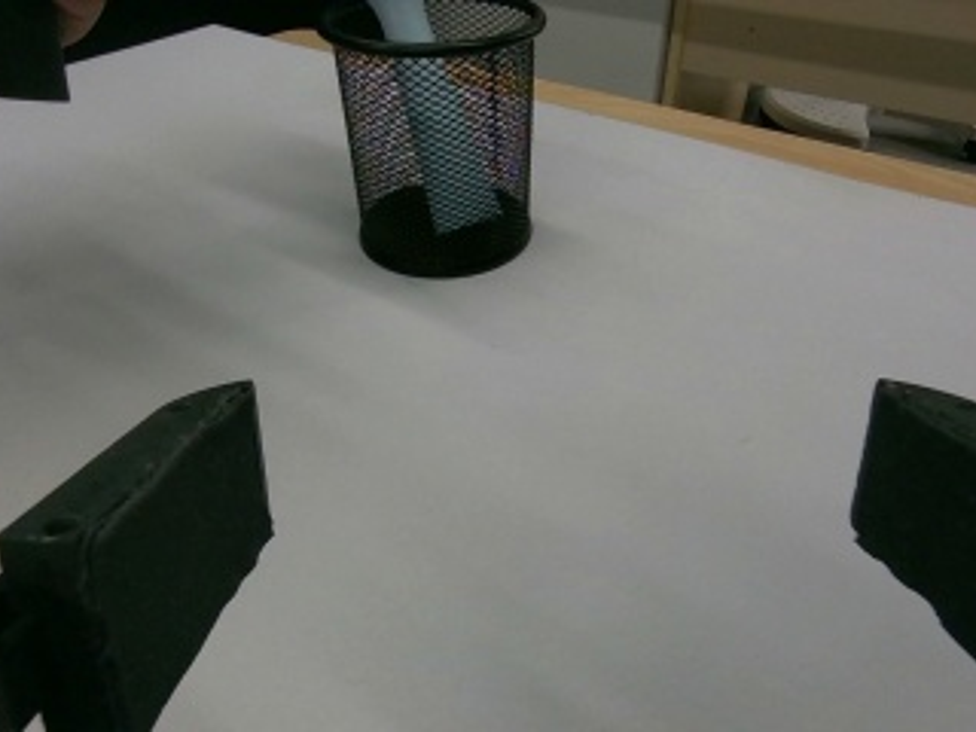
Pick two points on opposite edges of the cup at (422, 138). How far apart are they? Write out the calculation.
Real size ≈ 7.4 cm
Edges: (349, 138), (529, 138)
Size in pixels = 529 - 349 = 180 px
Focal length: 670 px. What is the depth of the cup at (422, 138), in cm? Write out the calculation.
Depth = focal length * real size / size in pixels = 670 * 7.4 / 180 = 27.5 cm
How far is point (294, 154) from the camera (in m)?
0.397
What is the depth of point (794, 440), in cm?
21.9
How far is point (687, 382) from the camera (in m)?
0.241
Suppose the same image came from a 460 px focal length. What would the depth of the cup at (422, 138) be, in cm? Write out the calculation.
Depth = focal length * real size / size in pixels = 460 * 7.4 / 180 = 18.9 cm
